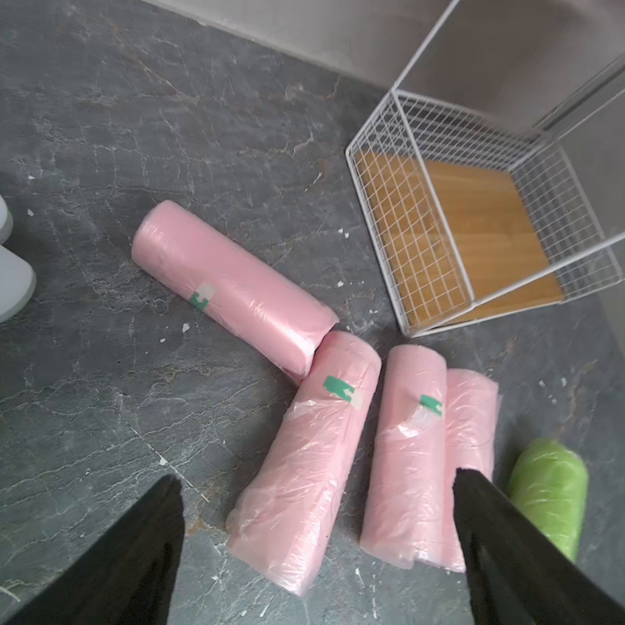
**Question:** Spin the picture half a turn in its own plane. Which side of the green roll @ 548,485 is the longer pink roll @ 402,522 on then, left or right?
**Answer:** Right.

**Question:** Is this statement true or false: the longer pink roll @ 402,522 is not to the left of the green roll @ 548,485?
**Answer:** False.

